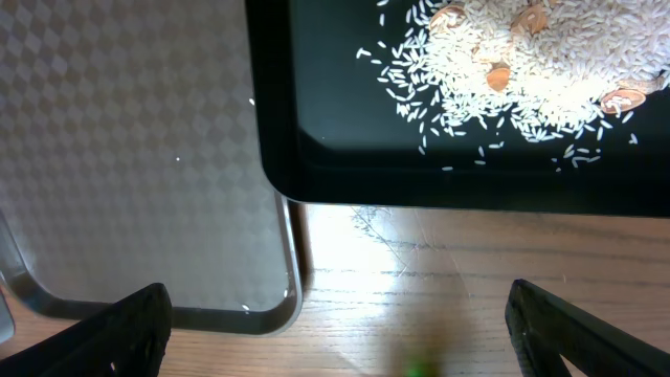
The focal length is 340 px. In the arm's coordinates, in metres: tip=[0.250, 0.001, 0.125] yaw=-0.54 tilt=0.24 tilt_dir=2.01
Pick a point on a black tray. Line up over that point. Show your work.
Black tray: at (340, 155)
Spot straight below the gripper: (372, 188)
Error right in the picture ≈ -0.024 m
Error up in the picture ≈ 0.016 m
Picture right, in the arm's axes = (cos(yaw), sin(yaw)) = (cos(-0.54), sin(-0.54)) = (0.858, -0.514)
Picture up, in the arm's axes = (-sin(yaw), cos(yaw)) = (0.514, 0.858)
Move = error right · picture right + error up · picture up = -0.024 · (0.858, -0.514) + 0.016 · (0.514, 0.858) = (-0.012, 0.026) m
Target = tip + move = (0.250, 0.001) + (-0.012, 0.026) = (0.238, 0.027) m
Distance to move = √((-0.012)² + 0.026²) = 0.029 m
Lined up before the move (within 0.02 m)? 0.029 ≥ 0.02, so no
